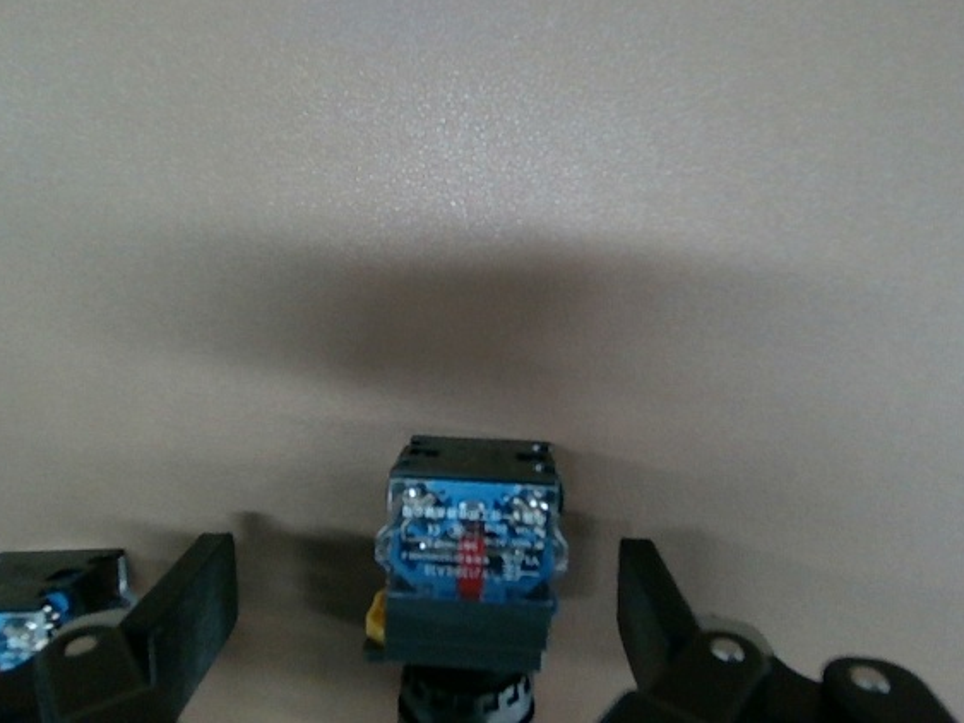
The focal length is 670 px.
**Question:** Robot, is the small button at x=470, y=559 under 1 in from your finger tips? (Y/N)
**Answer:** N.

